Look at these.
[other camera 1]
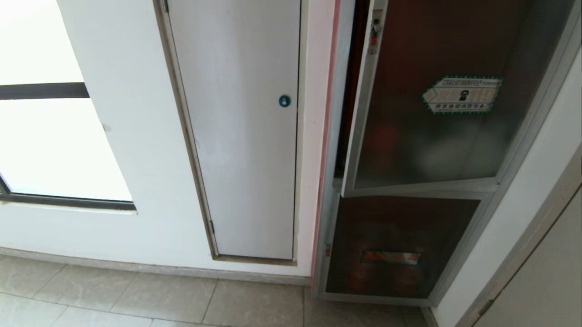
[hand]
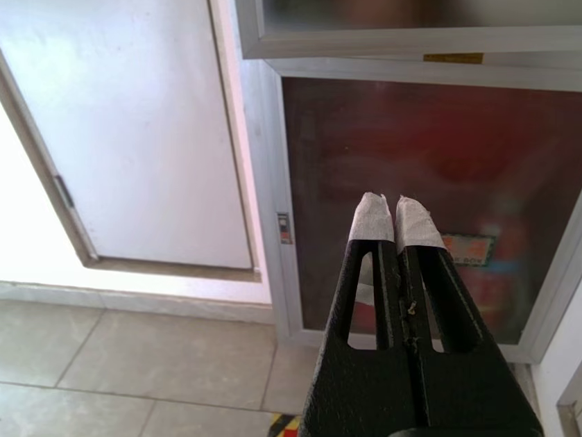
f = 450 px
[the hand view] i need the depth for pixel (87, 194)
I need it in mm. 1341 mm
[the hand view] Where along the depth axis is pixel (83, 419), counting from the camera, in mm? 1294 mm
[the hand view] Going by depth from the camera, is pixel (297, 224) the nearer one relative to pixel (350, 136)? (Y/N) N
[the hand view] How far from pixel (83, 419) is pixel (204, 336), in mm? 382 mm
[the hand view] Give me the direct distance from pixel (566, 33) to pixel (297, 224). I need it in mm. 595 mm
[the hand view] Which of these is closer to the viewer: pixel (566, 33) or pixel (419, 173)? pixel (566, 33)
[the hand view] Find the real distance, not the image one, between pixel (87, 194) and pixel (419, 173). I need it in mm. 953 mm
